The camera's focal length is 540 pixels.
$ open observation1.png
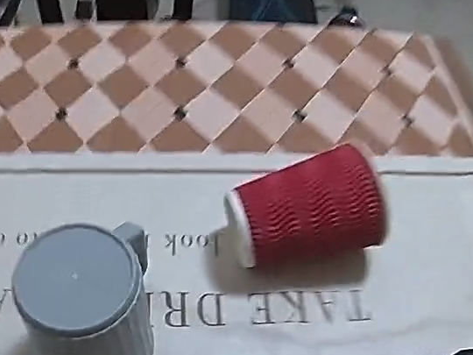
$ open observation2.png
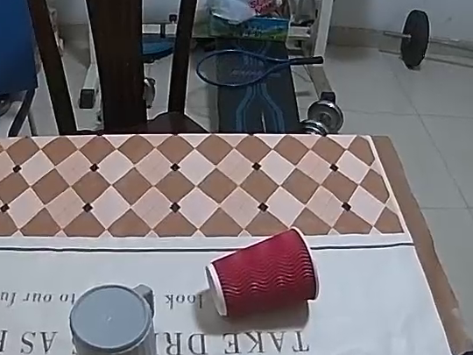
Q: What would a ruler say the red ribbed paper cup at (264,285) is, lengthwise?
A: Roughly 11.4 cm.
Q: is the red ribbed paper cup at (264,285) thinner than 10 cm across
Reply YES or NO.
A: YES
